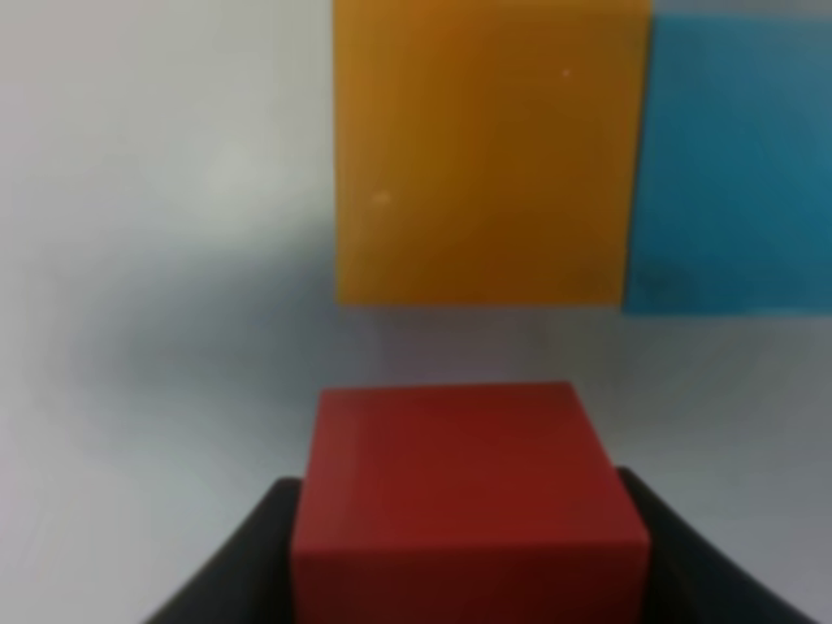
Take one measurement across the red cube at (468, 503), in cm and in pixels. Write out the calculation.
Real size ≈ 4.3 cm
Endpoints: (299, 503), (631, 503)
Size in the image = 631 − 299 = 332 px
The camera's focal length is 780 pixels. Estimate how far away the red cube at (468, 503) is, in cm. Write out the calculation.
Depth = focal length × real size ÷ size in the image = 780 × 4.3 ÷ 332 = 10.1 cm
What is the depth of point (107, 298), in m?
0.146
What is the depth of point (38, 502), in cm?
15.5
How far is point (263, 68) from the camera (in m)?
0.135
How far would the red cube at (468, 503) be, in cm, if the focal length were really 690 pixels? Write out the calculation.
Depth = focal length × real size ÷ size in the image = 690 × 4.3 ÷ 332 = 8.9 cm
